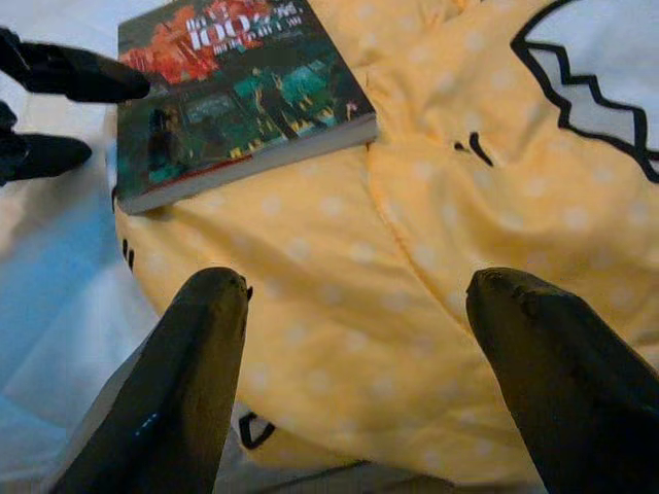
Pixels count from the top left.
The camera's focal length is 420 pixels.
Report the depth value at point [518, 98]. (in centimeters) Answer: Its depth is about 22.6 centimeters.
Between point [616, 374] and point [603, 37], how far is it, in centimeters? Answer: 24.0 centimeters or so.
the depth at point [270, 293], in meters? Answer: Approximately 0.207 meters.
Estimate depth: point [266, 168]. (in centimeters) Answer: About 22.3 centimeters from the camera.
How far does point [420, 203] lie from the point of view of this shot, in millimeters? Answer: 206 millimeters from the camera.
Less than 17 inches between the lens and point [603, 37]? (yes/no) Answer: Yes.
